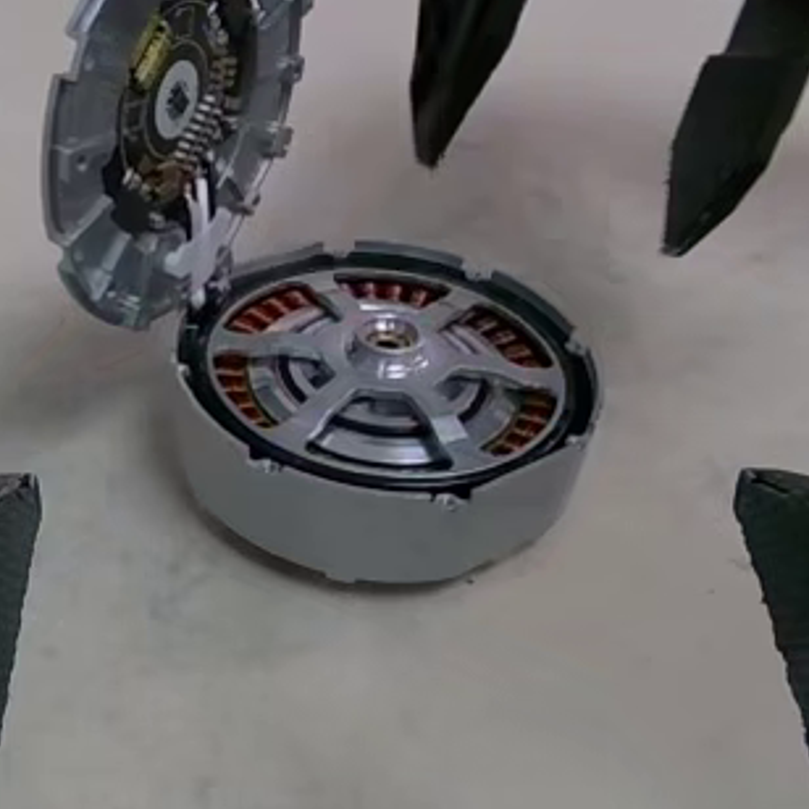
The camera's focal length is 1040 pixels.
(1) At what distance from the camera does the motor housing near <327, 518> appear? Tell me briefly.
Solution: Around 19.7 centimetres.
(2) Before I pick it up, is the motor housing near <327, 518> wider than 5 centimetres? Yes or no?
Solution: Yes.
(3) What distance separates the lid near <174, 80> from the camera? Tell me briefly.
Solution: The depth is 19.9 centimetres.
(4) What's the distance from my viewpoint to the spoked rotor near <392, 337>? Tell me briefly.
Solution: Somewhere near 22.8 centimetres.
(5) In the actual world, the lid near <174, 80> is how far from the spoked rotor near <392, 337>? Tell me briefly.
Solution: Roughly 7.2 centimetres in a straight line.
